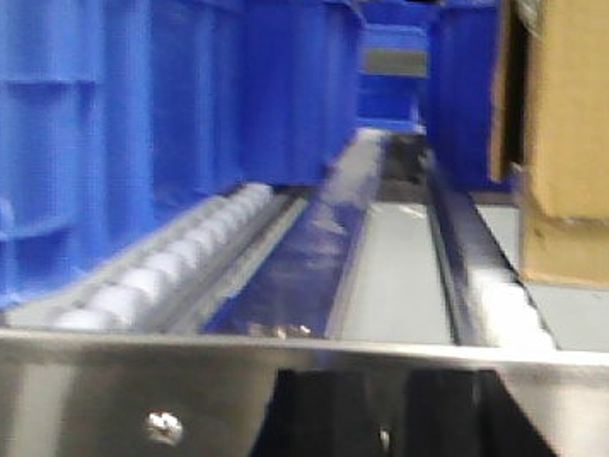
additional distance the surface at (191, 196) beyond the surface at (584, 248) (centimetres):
15.2
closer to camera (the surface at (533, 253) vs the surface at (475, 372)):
surface at (475, 372)
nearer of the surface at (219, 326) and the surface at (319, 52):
surface at (219, 326)
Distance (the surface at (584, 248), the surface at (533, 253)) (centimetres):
2.4
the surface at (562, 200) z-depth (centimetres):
38.3
